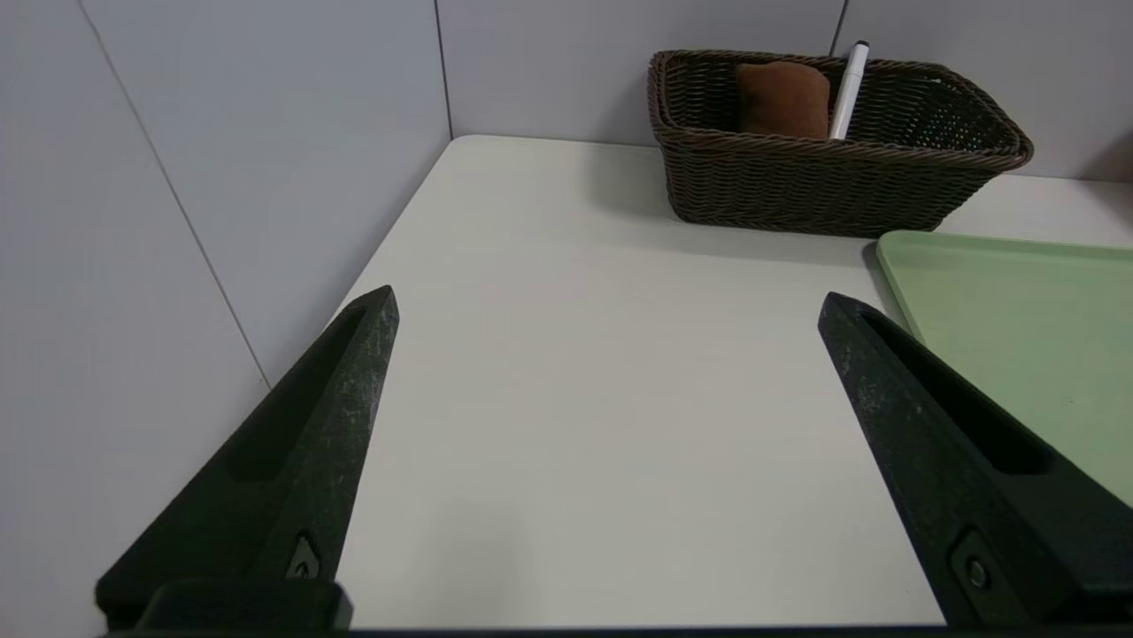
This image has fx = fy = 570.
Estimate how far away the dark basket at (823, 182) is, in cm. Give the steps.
Actual size ≈ 28.1 cm
Opposite edges: (655, 135), (1031, 157)
Size in the image = sqrt((1031 - 655)^2 + (157 - 135)^2) = 377 px
Distance from the camera = focal length * actual size / size in the image = 570 * 28.1 / 377 = 42.5 cm
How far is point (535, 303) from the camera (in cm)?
43.9
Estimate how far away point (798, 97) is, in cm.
51.0
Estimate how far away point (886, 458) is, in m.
0.099
